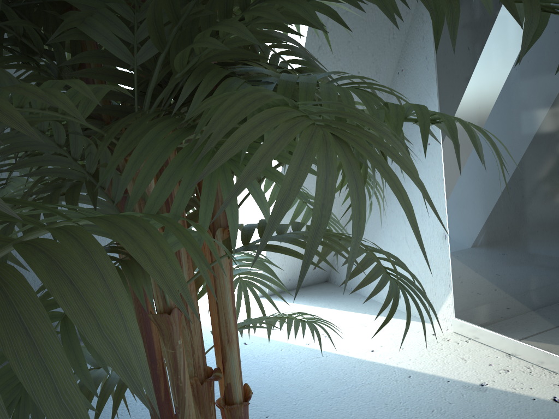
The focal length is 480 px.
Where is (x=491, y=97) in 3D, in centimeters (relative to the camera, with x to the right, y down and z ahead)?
(69, -36, 157)

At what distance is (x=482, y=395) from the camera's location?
141cm

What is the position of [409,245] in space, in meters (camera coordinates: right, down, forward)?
(0.55, 0.15, 2.07)

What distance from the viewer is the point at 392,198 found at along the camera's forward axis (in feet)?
6.98

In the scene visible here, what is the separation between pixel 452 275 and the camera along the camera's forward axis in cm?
186

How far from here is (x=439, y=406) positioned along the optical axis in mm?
1383

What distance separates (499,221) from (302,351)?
34.0 inches

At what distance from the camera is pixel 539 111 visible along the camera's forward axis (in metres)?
1.42

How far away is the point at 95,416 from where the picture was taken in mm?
502

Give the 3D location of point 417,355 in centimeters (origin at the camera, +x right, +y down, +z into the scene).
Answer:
(49, 52, 172)

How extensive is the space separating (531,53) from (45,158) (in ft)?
4.60

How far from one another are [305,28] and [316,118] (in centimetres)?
146

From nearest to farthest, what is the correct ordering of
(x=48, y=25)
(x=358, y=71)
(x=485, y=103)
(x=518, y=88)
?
(x=48, y=25)
(x=518, y=88)
(x=485, y=103)
(x=358, y=71)

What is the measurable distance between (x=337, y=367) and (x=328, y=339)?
0.85 ft

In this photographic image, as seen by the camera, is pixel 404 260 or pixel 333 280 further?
pixel 333 280

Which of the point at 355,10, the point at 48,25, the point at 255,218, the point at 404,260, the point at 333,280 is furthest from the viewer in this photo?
the point at 333,280

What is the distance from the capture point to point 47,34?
0.48m

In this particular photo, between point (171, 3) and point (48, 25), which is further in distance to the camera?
point (48, 25)

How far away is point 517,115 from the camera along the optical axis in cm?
149

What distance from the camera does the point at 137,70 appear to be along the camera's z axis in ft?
1.64

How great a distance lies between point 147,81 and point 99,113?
60 millimetres

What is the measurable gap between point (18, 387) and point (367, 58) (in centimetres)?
176

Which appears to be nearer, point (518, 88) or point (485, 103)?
point (518, 88)
